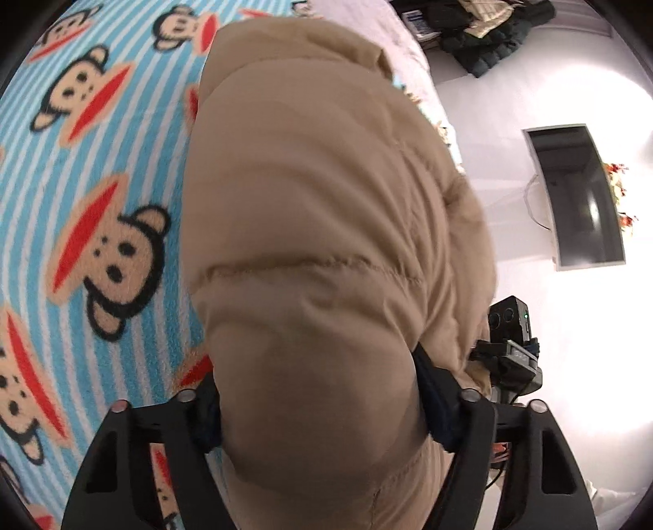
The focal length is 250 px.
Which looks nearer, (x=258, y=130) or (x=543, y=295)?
(x=258, y=130)

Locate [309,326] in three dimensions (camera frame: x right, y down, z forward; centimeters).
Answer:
(-0.5, 1.3, 6.6)

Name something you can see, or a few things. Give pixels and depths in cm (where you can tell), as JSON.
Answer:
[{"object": "striped monkey-print blanket", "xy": [102, 195]}, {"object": "wall-mounted television", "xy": [583, 195]}, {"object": "tan puffer jacket", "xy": [309, 228], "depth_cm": 6.9}]

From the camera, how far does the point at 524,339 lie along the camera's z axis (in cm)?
21.5

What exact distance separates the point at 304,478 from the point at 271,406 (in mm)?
29

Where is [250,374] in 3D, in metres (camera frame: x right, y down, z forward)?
(-0.023, 0.028, 0.066)

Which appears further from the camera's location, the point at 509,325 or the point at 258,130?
the point at 509,325

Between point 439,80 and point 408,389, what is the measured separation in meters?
1.943

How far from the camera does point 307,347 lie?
66mm

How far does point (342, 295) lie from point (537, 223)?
135.3cm

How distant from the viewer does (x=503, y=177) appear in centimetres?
101.7

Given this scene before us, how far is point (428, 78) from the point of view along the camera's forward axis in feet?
1.900

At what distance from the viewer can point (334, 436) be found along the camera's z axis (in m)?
0.065

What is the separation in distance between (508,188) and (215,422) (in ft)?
4.755

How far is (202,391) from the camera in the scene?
74mm

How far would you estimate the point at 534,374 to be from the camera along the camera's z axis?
0.175 metres

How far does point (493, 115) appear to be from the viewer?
1003mm
